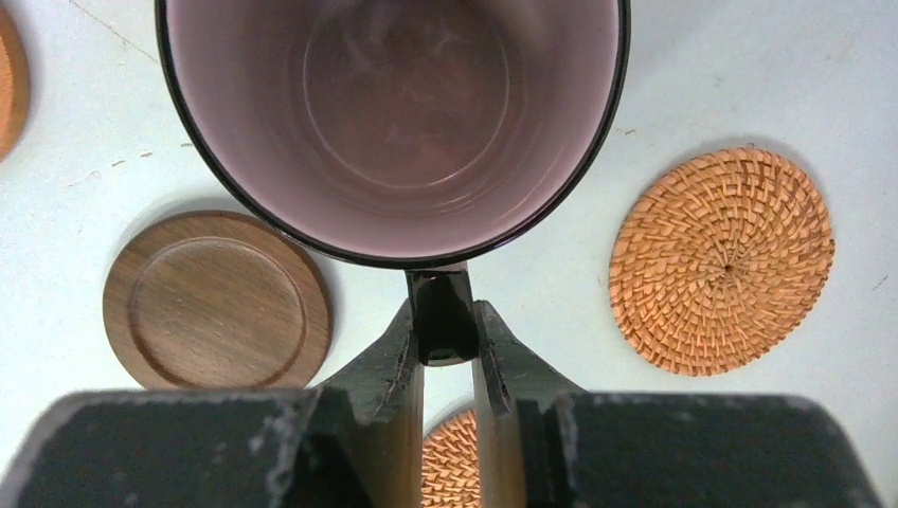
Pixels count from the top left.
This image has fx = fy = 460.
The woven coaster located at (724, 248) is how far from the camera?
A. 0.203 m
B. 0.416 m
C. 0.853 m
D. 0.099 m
A
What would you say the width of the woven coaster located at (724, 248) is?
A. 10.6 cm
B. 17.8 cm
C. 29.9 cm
A
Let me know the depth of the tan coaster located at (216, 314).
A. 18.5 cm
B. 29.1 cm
A
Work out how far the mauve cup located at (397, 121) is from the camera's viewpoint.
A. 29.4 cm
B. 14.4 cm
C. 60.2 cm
B
